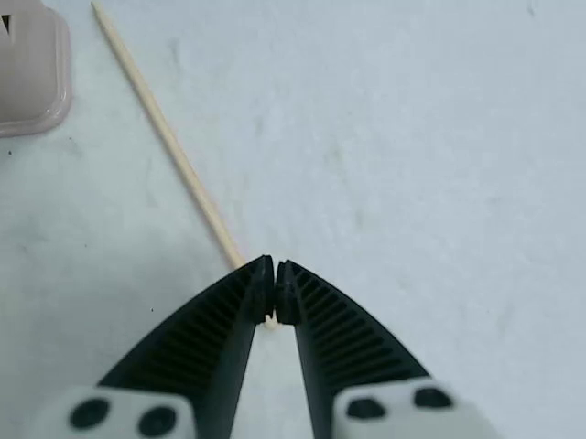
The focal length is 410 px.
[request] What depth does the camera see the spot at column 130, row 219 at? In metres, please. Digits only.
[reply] 0.194
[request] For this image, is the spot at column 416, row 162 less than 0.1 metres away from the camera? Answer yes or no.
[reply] no
